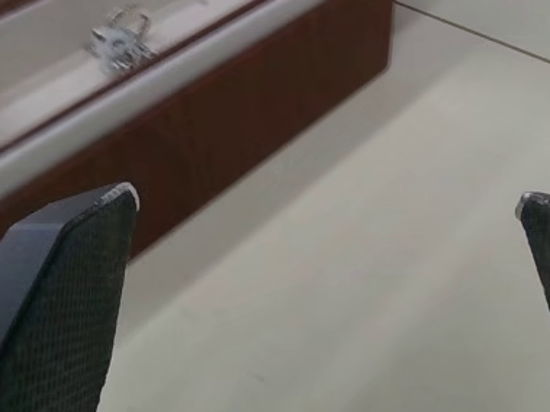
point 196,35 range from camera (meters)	0.168
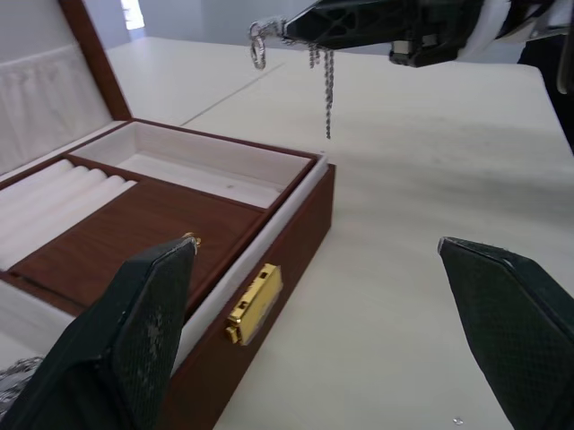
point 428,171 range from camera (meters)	0.316
